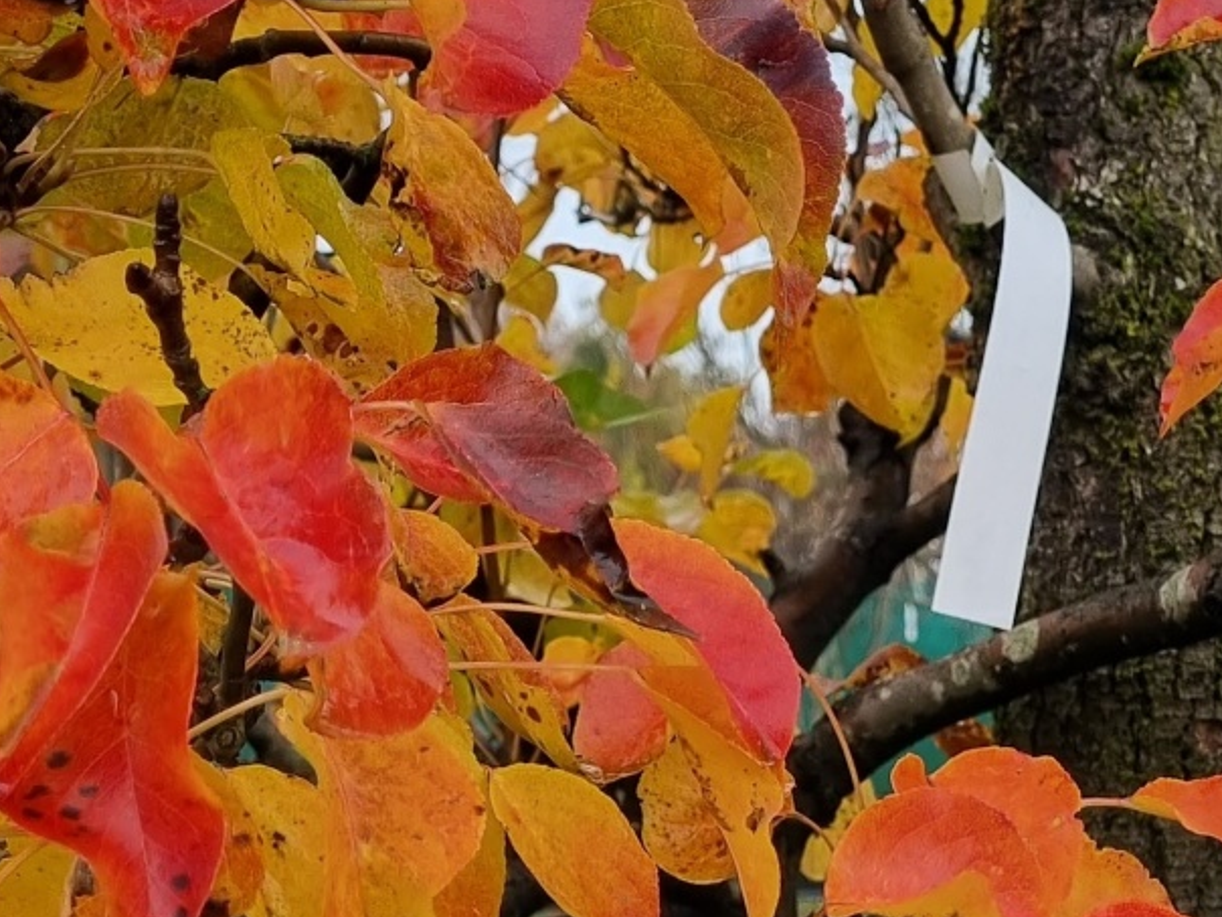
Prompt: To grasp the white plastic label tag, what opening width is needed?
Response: 2.9 cm

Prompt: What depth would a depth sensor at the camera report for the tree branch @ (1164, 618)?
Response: 119.7 cm

